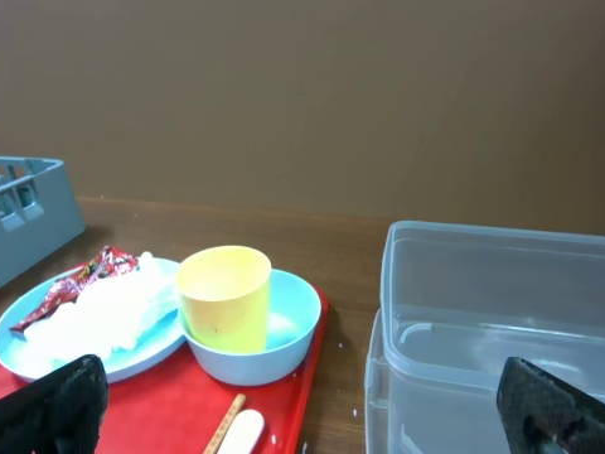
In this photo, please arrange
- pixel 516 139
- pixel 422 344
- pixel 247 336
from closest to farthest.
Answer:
pixel 247 336
pixel 422 344
pixel 516 139

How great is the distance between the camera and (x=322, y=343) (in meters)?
0.379

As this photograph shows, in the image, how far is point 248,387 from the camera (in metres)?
0.329

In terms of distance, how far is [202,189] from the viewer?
66.8 centimetres

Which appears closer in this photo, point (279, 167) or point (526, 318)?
point (526, 318)

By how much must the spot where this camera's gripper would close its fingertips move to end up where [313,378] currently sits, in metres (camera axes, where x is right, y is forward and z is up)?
(0.009, 0.246, -0.092)

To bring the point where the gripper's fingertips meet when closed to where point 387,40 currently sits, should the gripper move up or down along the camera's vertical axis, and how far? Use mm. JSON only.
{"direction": "up", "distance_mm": 274}

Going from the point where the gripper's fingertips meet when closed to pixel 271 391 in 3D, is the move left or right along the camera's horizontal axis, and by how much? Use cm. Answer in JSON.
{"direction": "left", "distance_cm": 2.4}

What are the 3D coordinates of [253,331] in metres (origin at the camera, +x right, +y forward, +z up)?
(-0.037, 0.313, -0.079)

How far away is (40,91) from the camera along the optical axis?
2.135 feet

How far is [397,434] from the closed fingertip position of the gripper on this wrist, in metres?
0.229

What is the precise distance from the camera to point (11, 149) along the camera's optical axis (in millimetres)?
710

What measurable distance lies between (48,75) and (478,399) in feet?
2.386

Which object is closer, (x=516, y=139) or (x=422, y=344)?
(x=422, y=344)

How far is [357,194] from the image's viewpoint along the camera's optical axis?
2.029 ft

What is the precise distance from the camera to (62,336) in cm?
36.1

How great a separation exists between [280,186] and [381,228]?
16.9 cm

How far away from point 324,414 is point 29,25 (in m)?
0.685

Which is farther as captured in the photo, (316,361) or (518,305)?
(518,305)

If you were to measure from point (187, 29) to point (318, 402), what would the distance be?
1.680 ft

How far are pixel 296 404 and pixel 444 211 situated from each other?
1.314ft

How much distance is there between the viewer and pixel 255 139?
2.017ft

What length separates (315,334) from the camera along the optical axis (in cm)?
37.6

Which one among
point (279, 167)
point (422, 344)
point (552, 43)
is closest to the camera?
point (422, 344)

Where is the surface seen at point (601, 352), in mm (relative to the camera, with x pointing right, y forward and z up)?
(267, 361, -112)

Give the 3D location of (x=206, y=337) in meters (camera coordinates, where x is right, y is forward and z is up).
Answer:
(-0.072, 0.306, -0.082)

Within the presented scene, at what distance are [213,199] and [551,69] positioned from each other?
0.507 metres
